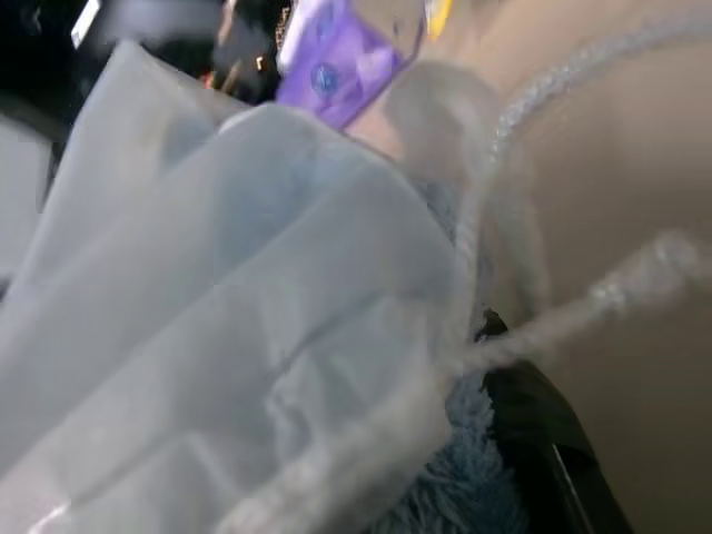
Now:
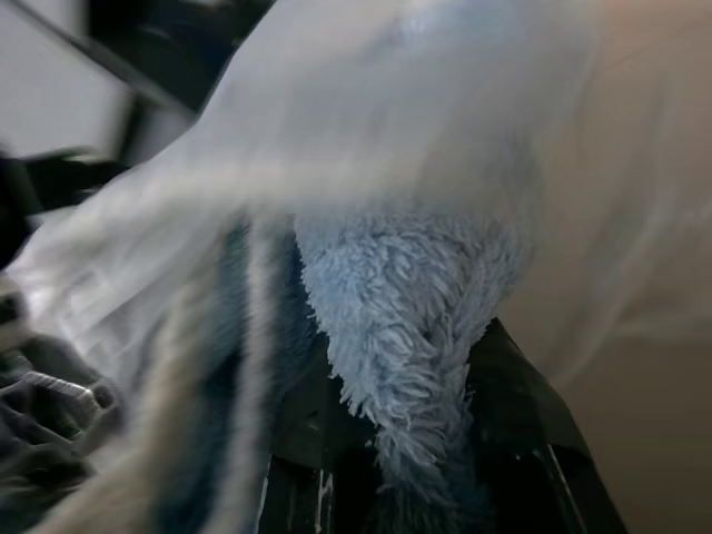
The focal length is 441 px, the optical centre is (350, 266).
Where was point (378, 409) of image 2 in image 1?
moved
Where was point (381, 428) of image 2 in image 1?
moved
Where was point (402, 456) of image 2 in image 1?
moved
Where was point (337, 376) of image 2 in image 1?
moved
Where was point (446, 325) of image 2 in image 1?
moved
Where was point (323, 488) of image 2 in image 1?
moved
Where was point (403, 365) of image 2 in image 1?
moved
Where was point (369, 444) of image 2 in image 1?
moved
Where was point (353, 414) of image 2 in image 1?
moved
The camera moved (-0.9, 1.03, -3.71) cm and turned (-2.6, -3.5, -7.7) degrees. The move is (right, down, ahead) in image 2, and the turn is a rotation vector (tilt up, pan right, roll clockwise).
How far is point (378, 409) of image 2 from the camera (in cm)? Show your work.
Match in image 1: it moved, so can't triangulate
Estimated depth ≈ 6.1 cm
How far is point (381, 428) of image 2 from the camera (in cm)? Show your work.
Match in image 1: it moved, so can't triangulate
Estimated depth ≈ 6.0 cm
